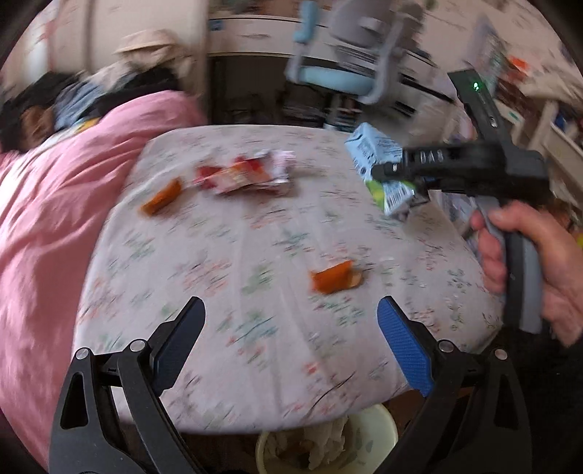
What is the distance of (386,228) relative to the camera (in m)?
0.270

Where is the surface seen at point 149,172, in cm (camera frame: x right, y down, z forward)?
(-21.6, -10.0, 28.7)

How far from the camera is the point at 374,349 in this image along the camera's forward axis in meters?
0.161

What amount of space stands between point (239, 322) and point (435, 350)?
0.143m

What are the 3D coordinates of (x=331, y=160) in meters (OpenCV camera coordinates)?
(0.072, -0.135, 0.373)

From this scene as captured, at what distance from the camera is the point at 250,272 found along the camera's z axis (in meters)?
0.203

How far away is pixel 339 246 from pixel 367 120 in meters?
1.122

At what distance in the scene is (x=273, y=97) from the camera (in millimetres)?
1320

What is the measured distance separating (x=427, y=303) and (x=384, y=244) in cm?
8.7

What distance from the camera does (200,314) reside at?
0.101m

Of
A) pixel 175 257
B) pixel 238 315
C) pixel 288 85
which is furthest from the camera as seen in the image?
pixel 288 85

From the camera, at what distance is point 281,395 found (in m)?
0.130

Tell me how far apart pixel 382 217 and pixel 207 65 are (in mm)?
1033

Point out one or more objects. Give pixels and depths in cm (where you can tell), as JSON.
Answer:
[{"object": "bed", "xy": [54, 225]}, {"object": "carton", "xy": [379, 160]}, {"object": "bin", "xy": [379, 423]}, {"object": "orange scrap", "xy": [162, 197], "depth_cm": 23.7}, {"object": "red wrapper", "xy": [244, 175], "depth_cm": 25.9}]

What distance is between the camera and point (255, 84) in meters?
1.251

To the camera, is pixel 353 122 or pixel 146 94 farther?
pixel 353 122

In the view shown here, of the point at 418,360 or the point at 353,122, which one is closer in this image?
the point at 418,360

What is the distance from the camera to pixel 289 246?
0.231m
